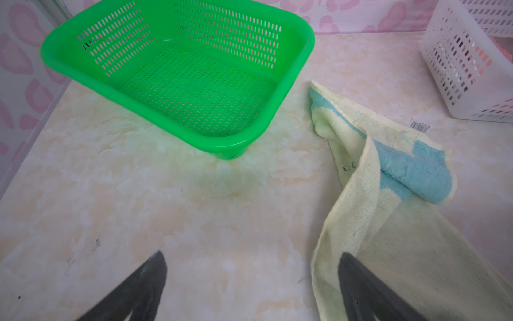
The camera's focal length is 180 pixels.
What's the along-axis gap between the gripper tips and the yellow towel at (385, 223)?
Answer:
11.6 centimetres.
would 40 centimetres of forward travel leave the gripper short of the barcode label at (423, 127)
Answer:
Nope.
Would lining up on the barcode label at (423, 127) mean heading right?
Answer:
Yep.
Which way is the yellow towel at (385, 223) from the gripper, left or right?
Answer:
Right.
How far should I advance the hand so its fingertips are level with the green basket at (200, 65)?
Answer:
36.2 centimetres.
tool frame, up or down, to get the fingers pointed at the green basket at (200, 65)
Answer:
Up.
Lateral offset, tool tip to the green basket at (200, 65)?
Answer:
Left by 9.9 centimetres.
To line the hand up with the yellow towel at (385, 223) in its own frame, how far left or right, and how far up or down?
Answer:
Right by 18.4 centimetres; down by 9.1 centimetres.
